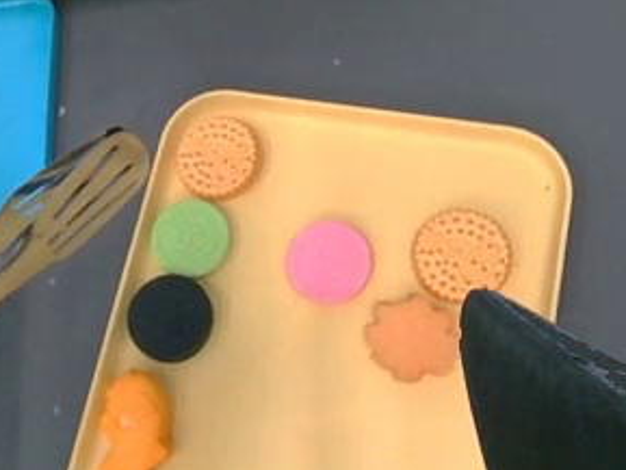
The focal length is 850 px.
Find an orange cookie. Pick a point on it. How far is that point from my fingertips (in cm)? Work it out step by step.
Where the fingertips would meet: at (206, 309), depth ~ 14.9 cm
Orange cookie: at (460, 250), depth ~ 42.7 cm
Forward = object depth - fingertip depth = 42.7 - 14.9 = 27.8 cm
Right of the fingertips ~ 12.1 cm
Down from the fingertips ~ 0.8 cm
Total distance = sqrt(forward**2 + right**2 + down**2) = sqrt(27.8**2 + 12.1**2 + 0.8**2) = 30.3 cm
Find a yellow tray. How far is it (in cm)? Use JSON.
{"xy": [317, 466], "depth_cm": 41.7}
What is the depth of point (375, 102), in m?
0.474
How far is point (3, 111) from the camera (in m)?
0.526
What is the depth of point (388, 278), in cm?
43.9
